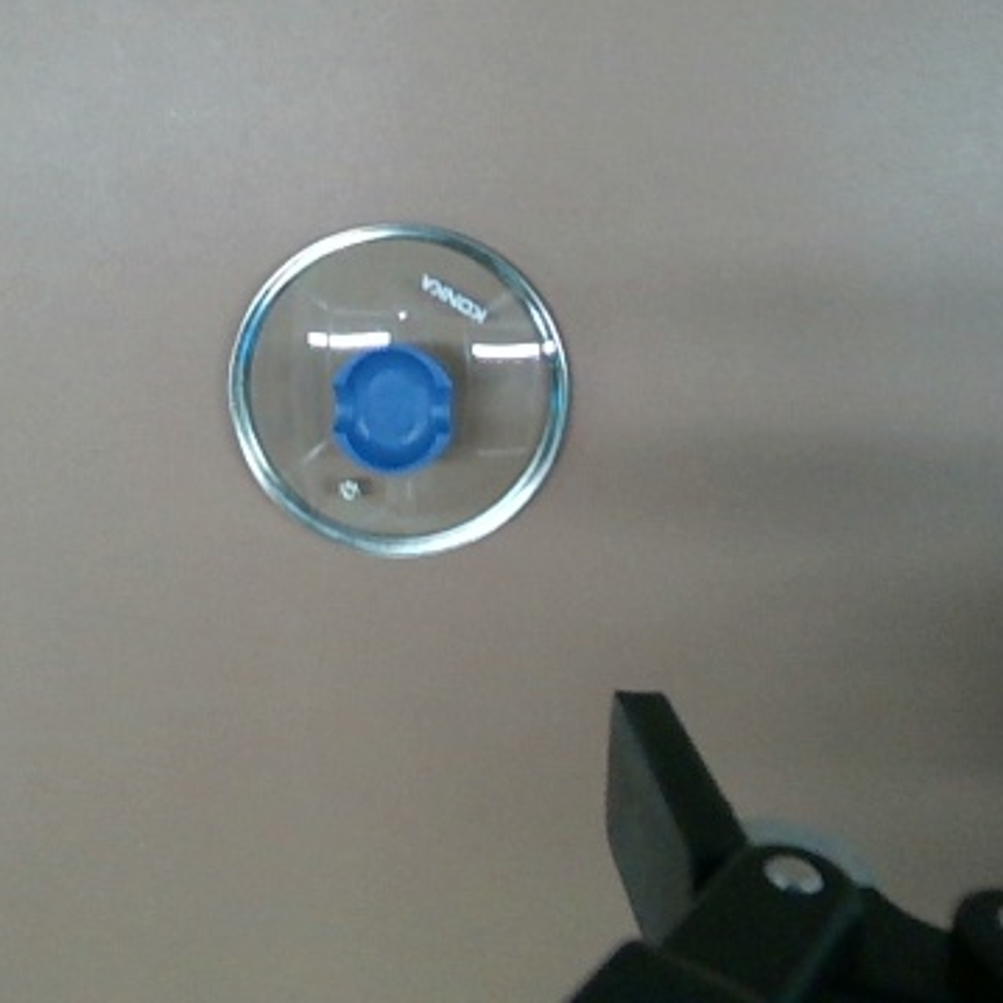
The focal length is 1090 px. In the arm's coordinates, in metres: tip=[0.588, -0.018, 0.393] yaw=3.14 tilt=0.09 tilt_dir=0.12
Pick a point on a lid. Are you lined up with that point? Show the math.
Lid: at (400, 389)
Where the gripper would land: (408, 404)
Offset right in the picture: about -0.004 m
Offset up in the picture: about 0.007 m
Picture right, in the arm's axes = (cos(yaw), sin(yaw)) = (cos(3.14), sin(3.14)) = (-1.000, 0.002)
Picture up, in the arm's axes = (-sin(yaw), cos(yaw)) = (-0.002, -1.000)
Move = offset right * picture right + offset up * picture up = -0.004 * (-1.000, 0.002) + 0.007 * (-0.002, -1.000) = (0.004, -0.007) m
New position = tip + move = (0.588, -0.018) + (0.004, -0.007) = (0.592, -0.025) m
Distance to move = sqrt(0.004^2 + (-0.007)^2) = 0.008 m
Lined up (within 0.02 m)? 0.008 < 0.02, so yes
